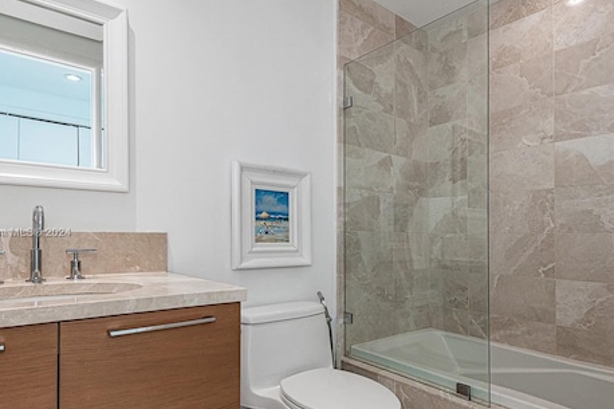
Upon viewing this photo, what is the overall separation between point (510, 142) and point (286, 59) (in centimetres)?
127

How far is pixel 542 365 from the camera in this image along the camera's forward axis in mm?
1986

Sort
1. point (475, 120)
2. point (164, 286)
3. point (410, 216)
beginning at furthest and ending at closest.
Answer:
point (410, 216) → point (475, 120) → point (164, 286)

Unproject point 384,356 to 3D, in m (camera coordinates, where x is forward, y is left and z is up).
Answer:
(1.94, -0.37, -0.72)

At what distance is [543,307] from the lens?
6.80ft

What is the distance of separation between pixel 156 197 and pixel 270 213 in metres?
0.51

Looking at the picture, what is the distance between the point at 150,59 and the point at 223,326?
109 centimetres

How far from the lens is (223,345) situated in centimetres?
114

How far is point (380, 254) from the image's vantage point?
211 cm

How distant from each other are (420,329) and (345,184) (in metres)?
0.83

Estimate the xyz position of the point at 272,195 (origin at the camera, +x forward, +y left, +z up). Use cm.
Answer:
(197, 15, 4)

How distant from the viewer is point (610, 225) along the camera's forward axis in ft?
6.13

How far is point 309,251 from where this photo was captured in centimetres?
207

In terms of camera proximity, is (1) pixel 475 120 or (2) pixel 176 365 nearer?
(2) pixel 176 365

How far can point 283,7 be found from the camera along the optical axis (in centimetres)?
209

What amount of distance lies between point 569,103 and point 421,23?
1.07 meters

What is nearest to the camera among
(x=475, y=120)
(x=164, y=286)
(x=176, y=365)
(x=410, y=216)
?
(x=176, y=365)

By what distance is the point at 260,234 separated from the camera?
192 cm

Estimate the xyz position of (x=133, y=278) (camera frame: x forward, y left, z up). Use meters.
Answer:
(1.47, 0.59, -0.26)

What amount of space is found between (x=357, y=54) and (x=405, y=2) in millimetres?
457

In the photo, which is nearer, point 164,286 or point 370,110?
point 164,286

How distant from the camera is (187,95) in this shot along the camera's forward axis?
175 centimetres
